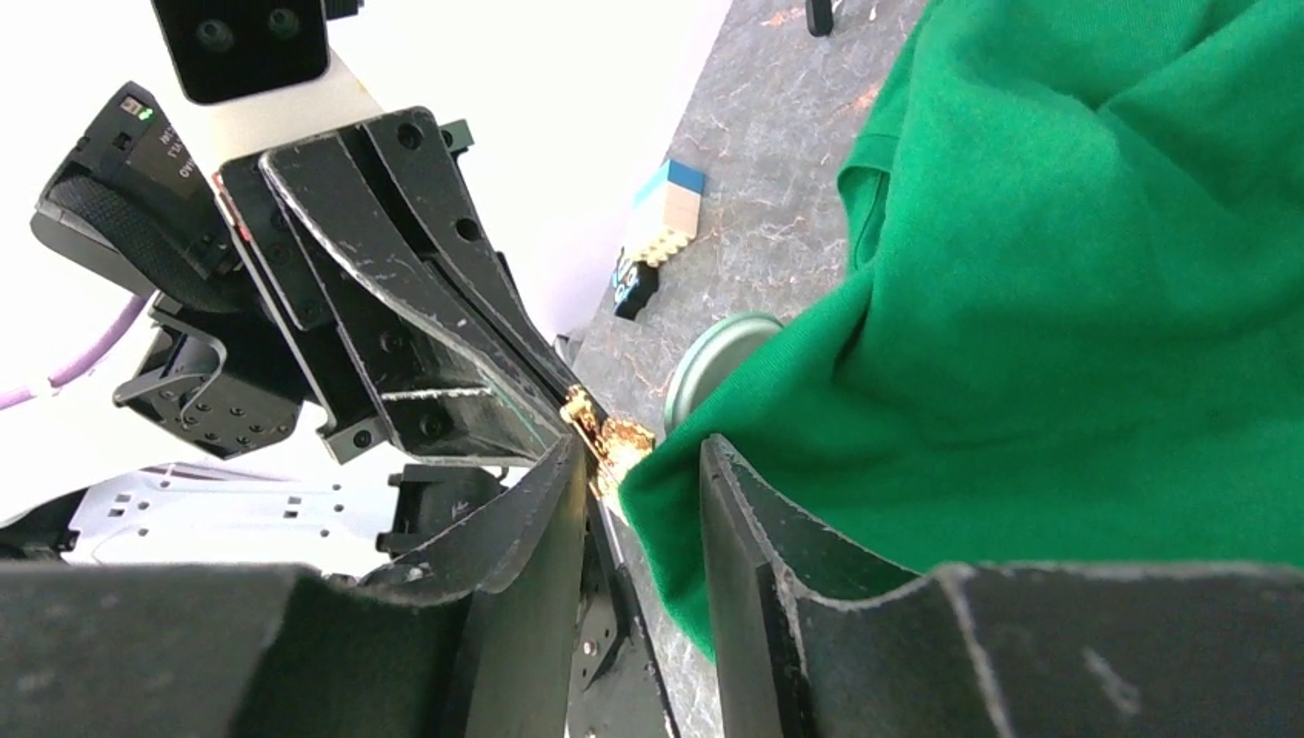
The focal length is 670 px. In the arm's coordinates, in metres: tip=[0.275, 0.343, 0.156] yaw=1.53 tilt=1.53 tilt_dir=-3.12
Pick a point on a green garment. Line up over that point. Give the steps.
Green garment: at (1024, 403)
Spot straight below the gripper: (665, 452)
Error right in the picture ≈ 0.041 m
Error up in the picture ≈ 0.016 m
Picture right, in the arm's axes = (cos(yaw), sin(yaw)) = (cos(1.53), sin(1.53)) = (0.041, 0.999)
Picture up, in the arm's axes = (-sin(yaw), cos(yaw)) = (-0.999, 0.041)
Move = error right × picture right + error up × picture up = 0.041 × (0.041, 0.999) + 0.016 × (-0.999, 0.041) = (-0.014, 0.042) m
Target = tip + move = (0.275, 0.343) + (-0.014, 0.042) = (0.261, 0.385) m
Length of the move = √((-0.014)² + 0.042²) = 0.044 m
Lined up before moving (within 0.02 m)? 0.044 ≥ 0.02, so no
